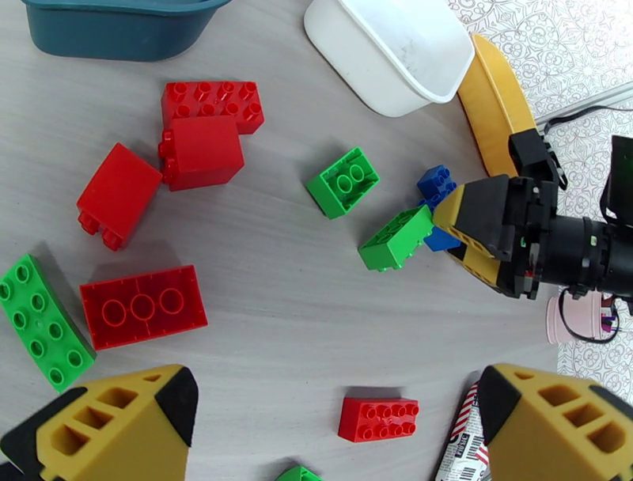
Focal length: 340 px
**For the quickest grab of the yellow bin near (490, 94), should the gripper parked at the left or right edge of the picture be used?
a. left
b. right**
b

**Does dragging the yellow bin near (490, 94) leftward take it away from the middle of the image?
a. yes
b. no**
b

